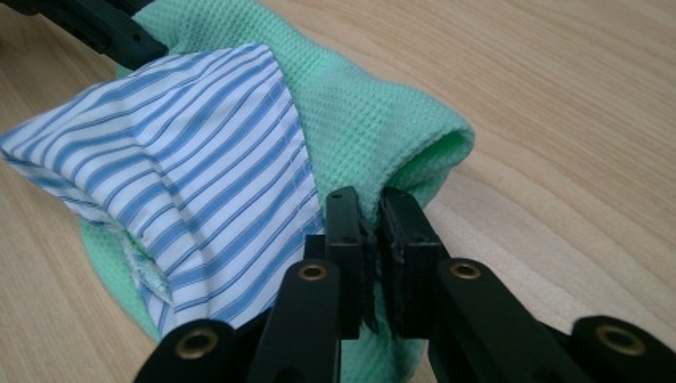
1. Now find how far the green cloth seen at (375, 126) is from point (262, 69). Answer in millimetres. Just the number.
68
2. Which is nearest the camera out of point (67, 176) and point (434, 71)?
point (67, 176)
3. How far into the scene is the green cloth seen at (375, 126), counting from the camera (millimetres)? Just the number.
107
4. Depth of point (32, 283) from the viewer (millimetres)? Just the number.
137
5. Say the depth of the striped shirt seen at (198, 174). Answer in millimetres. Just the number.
122
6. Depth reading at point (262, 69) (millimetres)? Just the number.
148
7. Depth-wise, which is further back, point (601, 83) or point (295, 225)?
point (601, 83)
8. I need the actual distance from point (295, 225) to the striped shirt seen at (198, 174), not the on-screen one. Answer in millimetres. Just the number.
40
